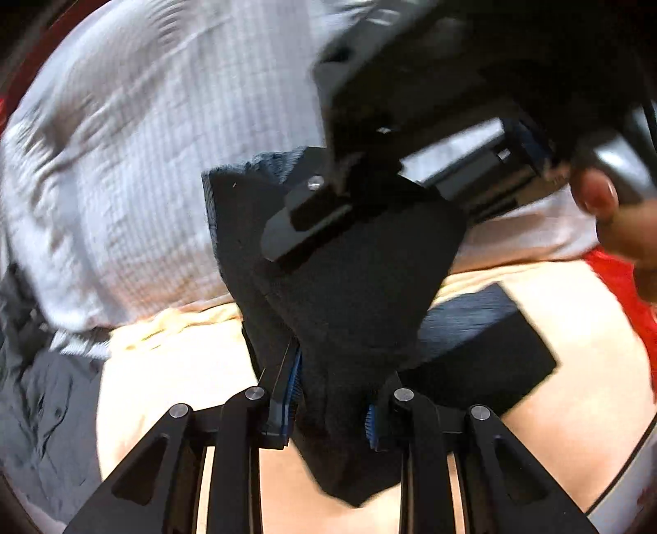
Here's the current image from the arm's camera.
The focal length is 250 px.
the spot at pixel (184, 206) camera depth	236 millimetres
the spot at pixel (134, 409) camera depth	257 millimetres
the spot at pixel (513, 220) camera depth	286 millimetres
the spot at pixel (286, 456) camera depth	255 millimetres
